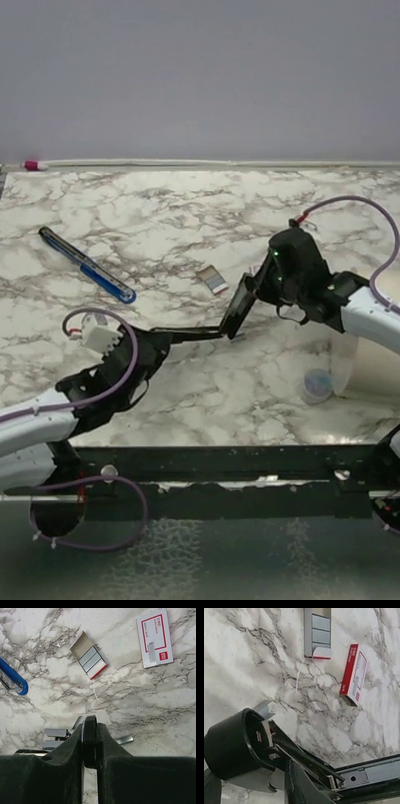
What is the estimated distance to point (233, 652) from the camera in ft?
0.736

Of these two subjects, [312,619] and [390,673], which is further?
[390,673]

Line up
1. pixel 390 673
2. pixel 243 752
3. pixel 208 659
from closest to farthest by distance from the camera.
pixel 243 752, pixel 208 659, pixel 390 673

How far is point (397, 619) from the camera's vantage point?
21.94 inches

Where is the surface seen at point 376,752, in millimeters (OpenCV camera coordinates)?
(120, 77, 509)

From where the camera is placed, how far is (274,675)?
0.878ft

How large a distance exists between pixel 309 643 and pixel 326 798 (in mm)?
222

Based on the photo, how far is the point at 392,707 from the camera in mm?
565

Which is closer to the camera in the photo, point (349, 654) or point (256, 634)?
point (256, 634)

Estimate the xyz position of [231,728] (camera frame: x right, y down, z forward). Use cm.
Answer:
(-3.0, 0.9, 12.6)

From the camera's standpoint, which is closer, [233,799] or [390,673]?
[233,799]

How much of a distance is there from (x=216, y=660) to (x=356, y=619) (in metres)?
0.250

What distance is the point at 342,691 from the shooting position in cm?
37.7

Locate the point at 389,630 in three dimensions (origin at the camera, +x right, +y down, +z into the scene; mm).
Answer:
(139, -120, 522)

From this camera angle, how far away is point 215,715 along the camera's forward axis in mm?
212

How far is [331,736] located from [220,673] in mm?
189

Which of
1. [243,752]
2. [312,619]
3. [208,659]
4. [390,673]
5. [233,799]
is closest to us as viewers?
[243,752]

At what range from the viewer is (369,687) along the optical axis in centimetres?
46.1

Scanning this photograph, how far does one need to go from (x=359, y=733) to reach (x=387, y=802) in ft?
0.362

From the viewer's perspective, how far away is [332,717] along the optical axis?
14.43 inches

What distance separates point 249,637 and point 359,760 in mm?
279

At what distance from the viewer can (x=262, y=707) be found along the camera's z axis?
0.818 ft

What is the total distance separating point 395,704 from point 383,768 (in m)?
0.358
